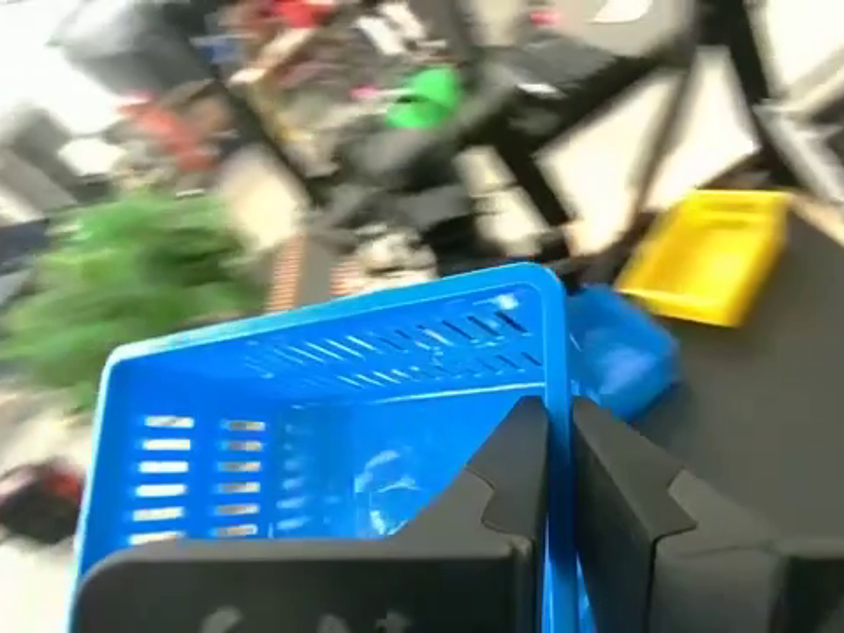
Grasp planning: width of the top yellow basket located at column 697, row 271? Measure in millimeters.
Approximately 126 millimeters.
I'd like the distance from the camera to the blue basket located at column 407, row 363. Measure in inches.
Approximately 6.5 inches.
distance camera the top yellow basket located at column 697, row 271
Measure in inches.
Approximately 24.7 inches.
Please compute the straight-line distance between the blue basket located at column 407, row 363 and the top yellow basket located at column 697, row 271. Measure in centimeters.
Approximately 52.5 centimeters.
